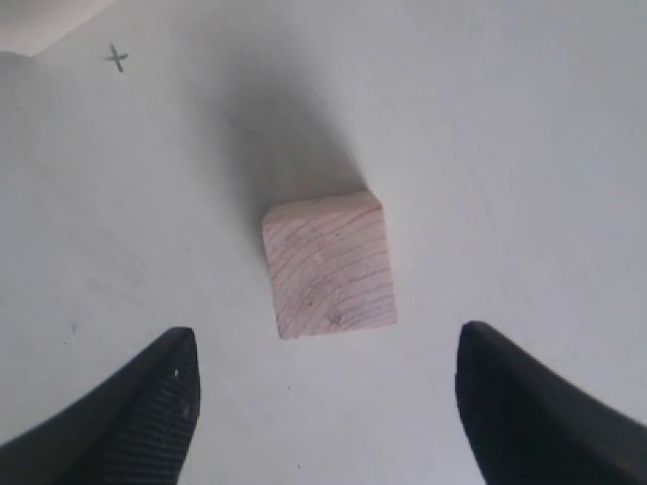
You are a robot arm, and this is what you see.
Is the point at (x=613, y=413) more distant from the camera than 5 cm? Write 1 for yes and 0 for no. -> 1
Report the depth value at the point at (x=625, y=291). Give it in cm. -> About 20.3 cm.
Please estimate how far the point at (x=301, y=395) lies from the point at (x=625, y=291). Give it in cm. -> About 13.9 cm.
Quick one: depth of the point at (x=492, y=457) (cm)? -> About 10.0 cm.
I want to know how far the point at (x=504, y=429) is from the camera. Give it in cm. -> About 9.4 cm.
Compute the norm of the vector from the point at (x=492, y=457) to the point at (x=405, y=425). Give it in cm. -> About 12.0 cm.
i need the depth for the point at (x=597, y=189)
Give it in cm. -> About 19.6 cm.
